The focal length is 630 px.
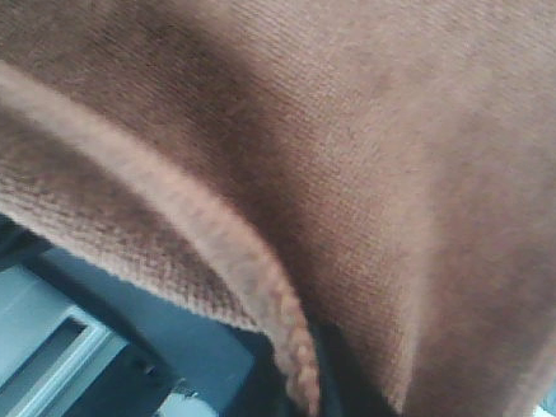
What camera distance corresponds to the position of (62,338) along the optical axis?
14.55 inches

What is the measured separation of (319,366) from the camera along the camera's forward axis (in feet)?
0.327

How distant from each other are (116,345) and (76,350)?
23 mm

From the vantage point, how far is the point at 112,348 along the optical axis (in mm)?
361

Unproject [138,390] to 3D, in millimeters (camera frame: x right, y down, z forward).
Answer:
(-74, 97, 341)

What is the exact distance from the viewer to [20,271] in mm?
363

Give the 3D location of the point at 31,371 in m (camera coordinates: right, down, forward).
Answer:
(-0.134, 0.089, 0.354)

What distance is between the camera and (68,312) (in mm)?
372

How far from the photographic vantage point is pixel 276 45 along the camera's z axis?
0.136 meters

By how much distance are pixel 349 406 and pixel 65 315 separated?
31.5 cm

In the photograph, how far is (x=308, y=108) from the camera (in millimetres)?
136

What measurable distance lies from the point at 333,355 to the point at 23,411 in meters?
0.285

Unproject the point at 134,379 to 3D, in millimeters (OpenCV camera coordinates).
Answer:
(-77, 92, 345)

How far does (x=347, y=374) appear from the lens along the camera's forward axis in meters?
0.097

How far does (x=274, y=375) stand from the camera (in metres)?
0.097
